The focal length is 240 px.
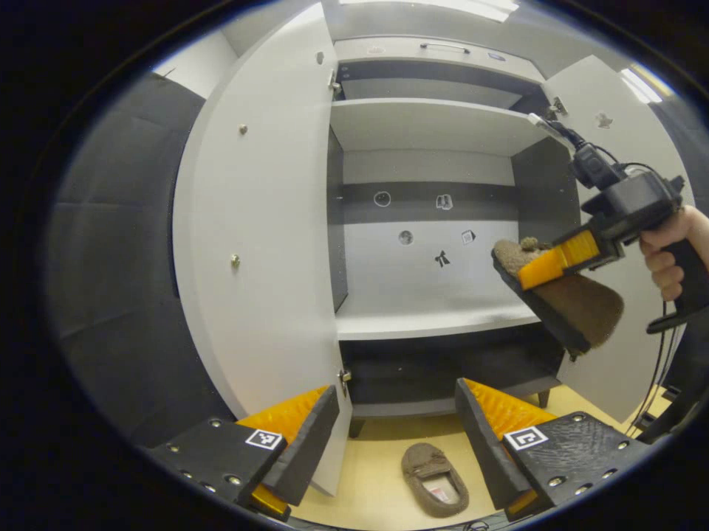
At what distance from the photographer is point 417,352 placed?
1.833 feet

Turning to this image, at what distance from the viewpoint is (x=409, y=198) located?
22.98 inches

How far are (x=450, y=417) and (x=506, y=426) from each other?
0.512 meters

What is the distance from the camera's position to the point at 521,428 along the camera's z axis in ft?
0.194

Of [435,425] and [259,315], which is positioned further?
[435,425]

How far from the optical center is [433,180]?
56.7 centimetres

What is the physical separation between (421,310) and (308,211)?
0.976 feet

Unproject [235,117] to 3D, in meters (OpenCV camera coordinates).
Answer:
(-0.084, -0.109, 0.111)

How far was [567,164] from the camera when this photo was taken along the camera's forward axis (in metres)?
0.299

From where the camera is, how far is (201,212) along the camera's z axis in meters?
0.101

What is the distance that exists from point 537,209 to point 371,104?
48.5 centimetres

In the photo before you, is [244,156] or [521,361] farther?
[521,361]

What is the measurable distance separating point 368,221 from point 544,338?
573 mm

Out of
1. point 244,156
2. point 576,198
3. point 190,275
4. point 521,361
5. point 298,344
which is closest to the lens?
point 190,275

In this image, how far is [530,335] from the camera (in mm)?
467

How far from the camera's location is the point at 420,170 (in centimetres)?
57.0

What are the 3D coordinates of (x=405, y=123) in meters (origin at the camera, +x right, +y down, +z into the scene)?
(0.100, -0.365, 0.431)

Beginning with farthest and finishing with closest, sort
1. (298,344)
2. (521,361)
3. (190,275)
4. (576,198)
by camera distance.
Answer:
(521,361)
(576,198)
(298,344)
(190,275)

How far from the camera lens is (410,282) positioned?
614 millimetres

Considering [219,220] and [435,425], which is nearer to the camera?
[219,220]

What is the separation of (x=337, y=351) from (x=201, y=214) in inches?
12.65

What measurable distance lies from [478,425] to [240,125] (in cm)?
24.1

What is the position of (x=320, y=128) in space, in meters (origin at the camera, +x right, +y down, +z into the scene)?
(-0.061, -0.234, 0.300)
